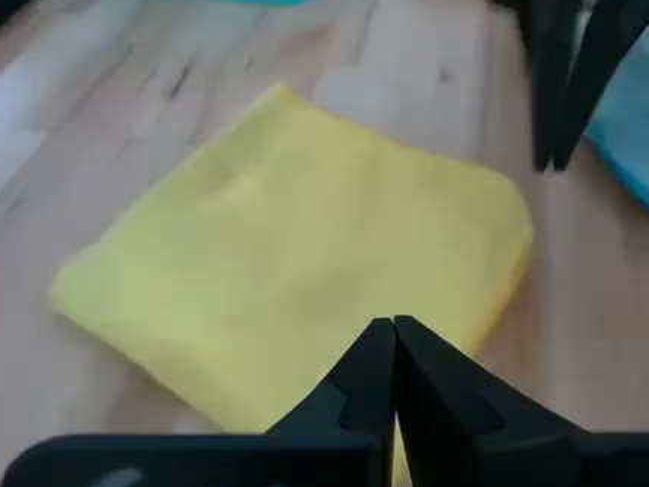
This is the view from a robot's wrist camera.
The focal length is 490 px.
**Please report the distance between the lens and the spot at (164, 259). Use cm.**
21.6 cm

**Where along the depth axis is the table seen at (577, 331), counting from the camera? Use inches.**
7.4 in

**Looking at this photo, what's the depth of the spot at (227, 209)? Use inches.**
9.1 in

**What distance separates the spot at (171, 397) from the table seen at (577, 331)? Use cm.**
15.8 cm

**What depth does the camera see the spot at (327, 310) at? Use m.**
0.197 m

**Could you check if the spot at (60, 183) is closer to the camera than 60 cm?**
Yes

